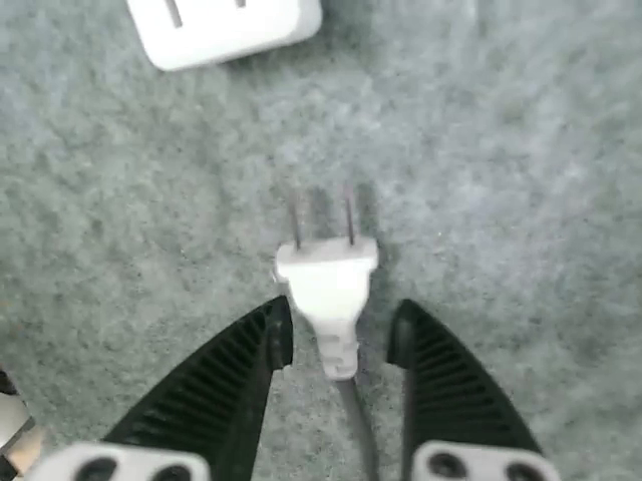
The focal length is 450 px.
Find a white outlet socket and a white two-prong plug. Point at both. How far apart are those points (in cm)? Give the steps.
White outlet socket: pixel (225, 25), depth ≈ 7.7 cm
White two-prong plug: pixel (326, 284), depth ≈ 10.9 cm
Gap in the image plane ≈ 5.0 cm
Depth gap = 10.9 − 7.7 = 3.2 cm
Straight-line distance = √(gap in the image plane² + depth gap²) = √(5.0² + 3.2²) = 5.9 cm
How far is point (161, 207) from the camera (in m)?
0.121
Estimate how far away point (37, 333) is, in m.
0.150
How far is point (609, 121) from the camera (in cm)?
9.4
